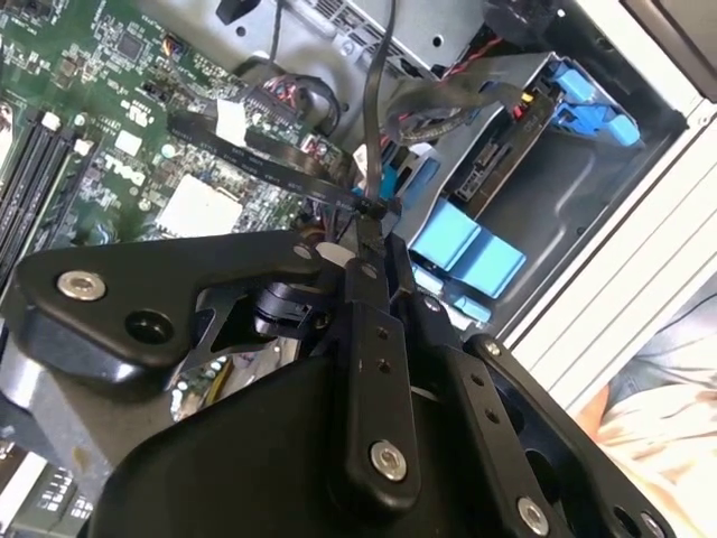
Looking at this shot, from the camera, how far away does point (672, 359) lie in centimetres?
72.1

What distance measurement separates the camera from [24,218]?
0.276 m

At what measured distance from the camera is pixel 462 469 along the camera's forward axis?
75 mm

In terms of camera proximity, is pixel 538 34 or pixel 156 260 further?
pixel 538 34

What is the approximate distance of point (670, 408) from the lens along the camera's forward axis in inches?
27.11

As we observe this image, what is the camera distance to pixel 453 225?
0.199 m

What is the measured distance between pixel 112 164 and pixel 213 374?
6.93 inches

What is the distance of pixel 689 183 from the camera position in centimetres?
39.5

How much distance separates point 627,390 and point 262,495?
2.663 feet

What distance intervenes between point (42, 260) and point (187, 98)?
0.805ft

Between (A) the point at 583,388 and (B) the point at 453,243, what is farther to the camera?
(A) the point at 583,388

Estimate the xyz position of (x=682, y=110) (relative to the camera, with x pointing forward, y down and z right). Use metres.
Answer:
(0.181, -0.065, 0.134)

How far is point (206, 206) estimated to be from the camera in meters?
0.304

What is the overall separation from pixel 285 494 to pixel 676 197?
46.3cm

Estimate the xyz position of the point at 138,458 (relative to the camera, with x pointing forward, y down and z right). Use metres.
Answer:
(0.056, 0.024, -0.028)

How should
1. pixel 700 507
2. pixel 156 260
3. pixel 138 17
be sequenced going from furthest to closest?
1. pixel 700 507
2. pixel 138 17
3. pixel 156 260

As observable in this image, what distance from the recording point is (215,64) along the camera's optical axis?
0.277 m

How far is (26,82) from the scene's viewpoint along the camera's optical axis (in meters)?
0.263

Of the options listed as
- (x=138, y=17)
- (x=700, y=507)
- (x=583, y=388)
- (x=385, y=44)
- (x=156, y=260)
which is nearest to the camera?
(x=156, y=260)

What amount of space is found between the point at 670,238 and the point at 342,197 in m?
0.400

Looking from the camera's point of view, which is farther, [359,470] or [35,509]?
[35,509]

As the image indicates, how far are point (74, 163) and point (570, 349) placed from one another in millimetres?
458

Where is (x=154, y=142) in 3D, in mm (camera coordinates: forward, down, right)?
(288, -82, -133)
